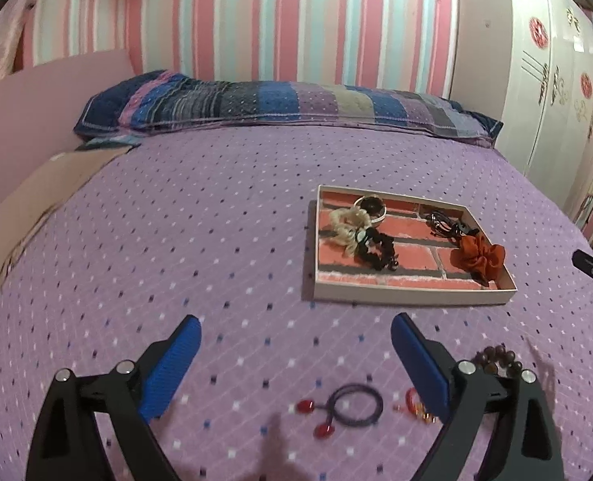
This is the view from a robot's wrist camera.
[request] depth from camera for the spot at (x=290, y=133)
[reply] ~0.853 metres
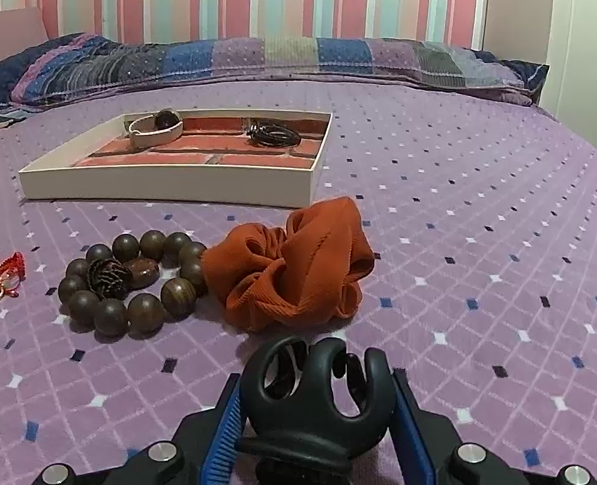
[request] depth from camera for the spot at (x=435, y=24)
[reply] ~1.480 metres
